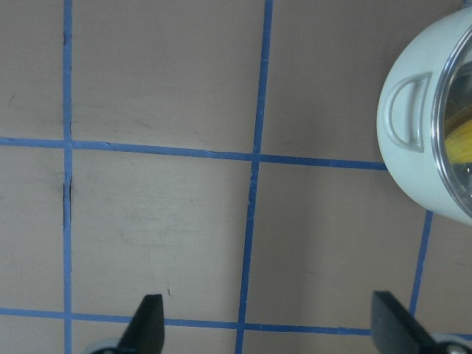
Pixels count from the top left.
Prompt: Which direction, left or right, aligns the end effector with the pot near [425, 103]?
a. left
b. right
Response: b

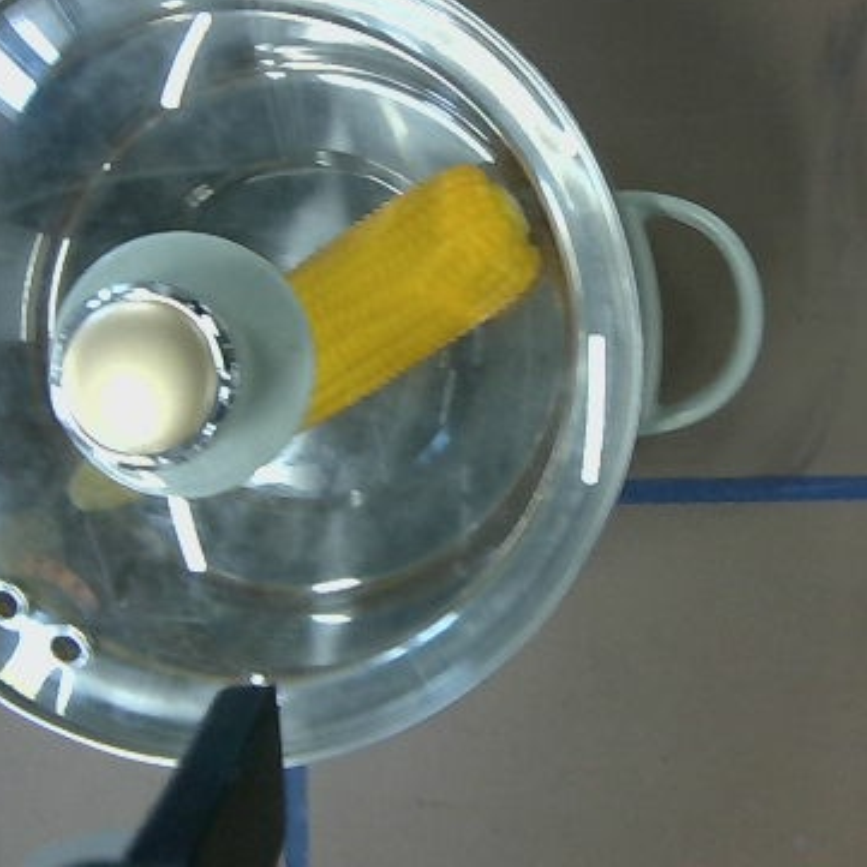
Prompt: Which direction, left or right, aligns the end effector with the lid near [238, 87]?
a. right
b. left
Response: b

